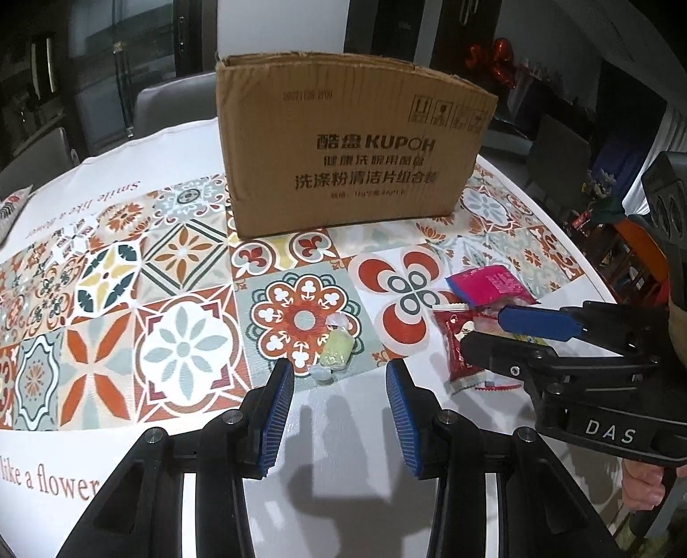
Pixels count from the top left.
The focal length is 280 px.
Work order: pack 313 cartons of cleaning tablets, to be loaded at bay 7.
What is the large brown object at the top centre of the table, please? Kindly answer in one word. Box
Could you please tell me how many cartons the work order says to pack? 313 cartons
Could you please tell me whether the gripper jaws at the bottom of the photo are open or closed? Open
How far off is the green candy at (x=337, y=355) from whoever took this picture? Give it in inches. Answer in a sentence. The distance from the camera to the green candy at (x=337, y=355) comes out to 6.6in.
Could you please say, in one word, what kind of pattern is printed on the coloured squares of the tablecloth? Floral
